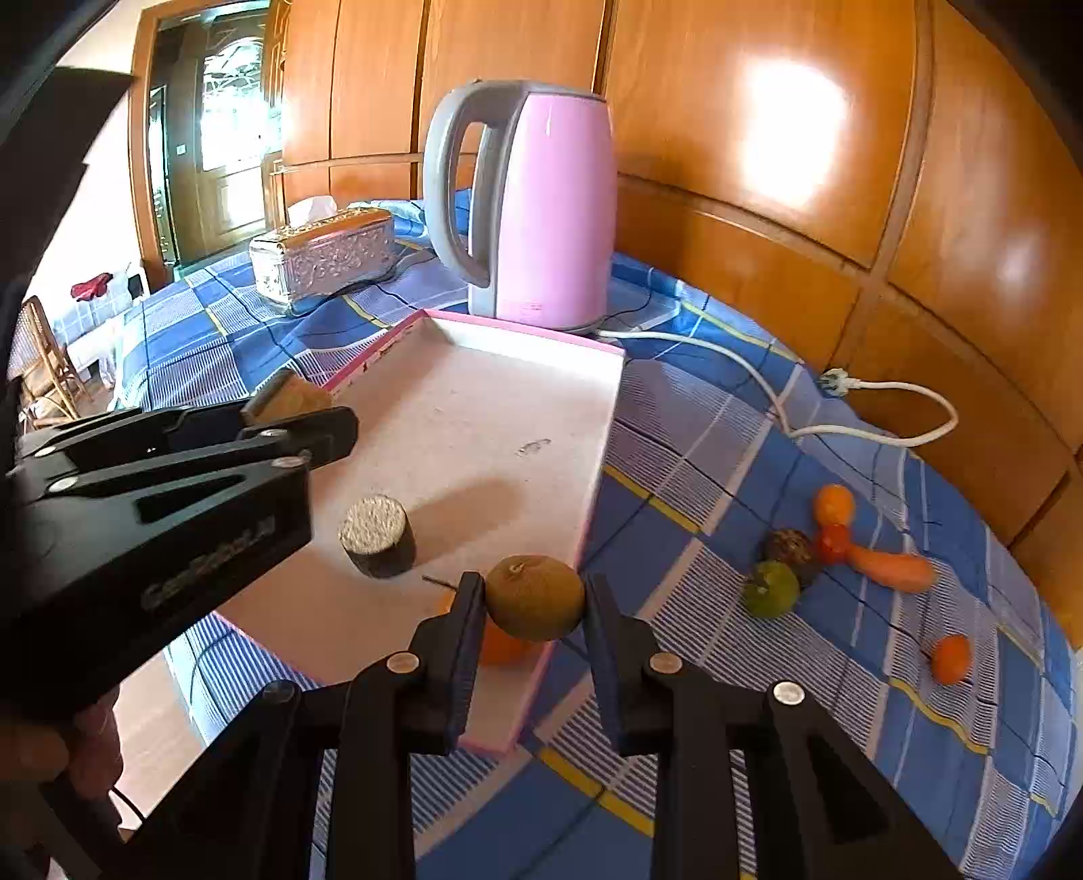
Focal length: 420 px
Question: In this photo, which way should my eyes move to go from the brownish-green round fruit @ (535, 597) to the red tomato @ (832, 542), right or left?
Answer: right

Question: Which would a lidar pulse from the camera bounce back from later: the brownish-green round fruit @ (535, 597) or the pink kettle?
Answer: the pink kettle

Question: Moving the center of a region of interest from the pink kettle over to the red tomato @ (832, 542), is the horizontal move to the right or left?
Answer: right

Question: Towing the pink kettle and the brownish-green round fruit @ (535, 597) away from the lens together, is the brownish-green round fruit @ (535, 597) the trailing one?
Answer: yes

